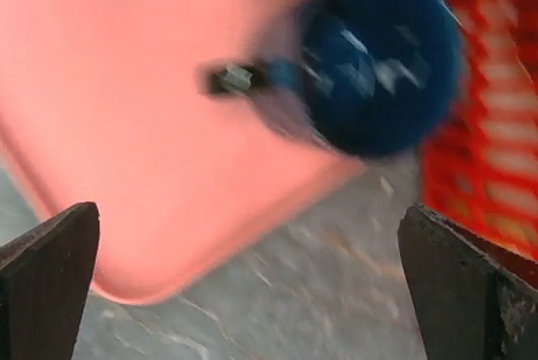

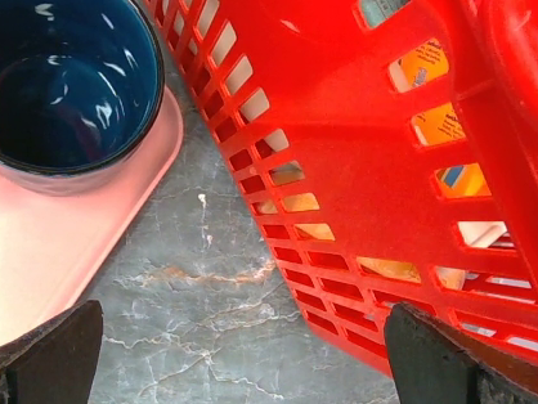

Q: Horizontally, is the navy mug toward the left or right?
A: Left.
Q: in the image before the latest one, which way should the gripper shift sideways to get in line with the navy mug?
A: Right.
